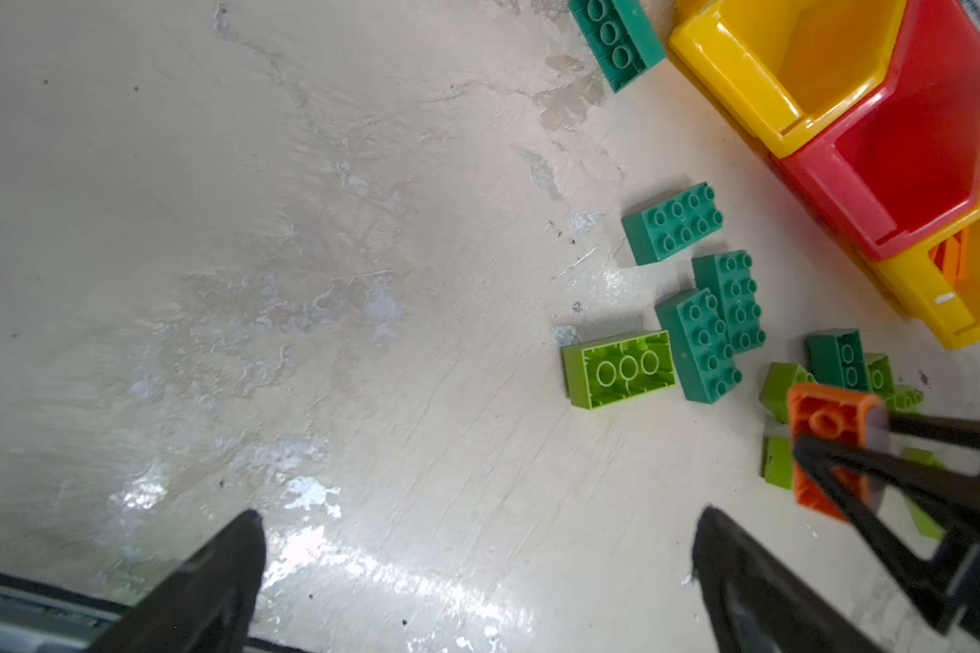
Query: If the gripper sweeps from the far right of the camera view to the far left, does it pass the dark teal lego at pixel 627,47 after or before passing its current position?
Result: Before
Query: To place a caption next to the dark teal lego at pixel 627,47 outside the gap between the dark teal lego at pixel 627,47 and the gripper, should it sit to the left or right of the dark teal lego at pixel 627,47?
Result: Right
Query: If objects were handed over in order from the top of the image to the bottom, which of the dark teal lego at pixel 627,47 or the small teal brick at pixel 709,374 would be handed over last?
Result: The small teal brick
